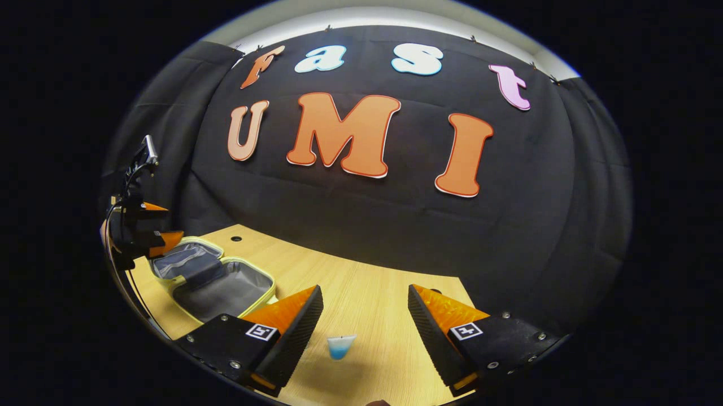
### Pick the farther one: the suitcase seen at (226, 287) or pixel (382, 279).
pixel (382, 279)

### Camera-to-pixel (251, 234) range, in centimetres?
72.3

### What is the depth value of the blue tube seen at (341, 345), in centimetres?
23.9

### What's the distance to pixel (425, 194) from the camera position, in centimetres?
55.3

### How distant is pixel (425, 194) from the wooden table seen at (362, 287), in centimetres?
39.3

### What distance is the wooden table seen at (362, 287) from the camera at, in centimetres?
53.9

